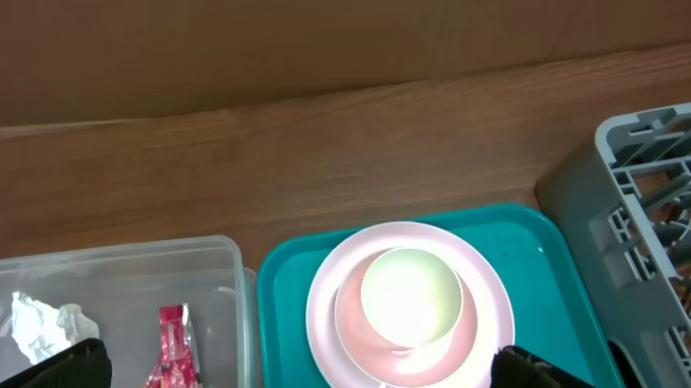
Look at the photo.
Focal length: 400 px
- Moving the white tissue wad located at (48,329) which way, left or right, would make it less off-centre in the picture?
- right
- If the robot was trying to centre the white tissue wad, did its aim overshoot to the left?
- no
